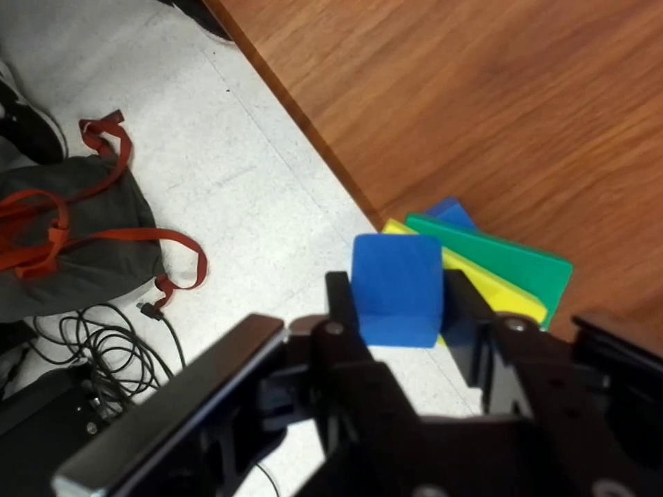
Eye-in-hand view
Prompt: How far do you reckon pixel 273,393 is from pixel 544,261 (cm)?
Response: 11.1 centimeters

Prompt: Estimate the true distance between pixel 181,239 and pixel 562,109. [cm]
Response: 94.9 centimeters

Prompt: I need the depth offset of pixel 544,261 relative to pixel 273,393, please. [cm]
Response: 6.3 centimeters

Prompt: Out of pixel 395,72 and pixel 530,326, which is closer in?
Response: Pixel 530,326

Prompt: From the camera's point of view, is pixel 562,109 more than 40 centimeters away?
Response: No

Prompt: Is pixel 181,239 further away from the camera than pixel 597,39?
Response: Yes

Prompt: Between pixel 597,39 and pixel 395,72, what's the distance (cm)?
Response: 8.2 centimeters

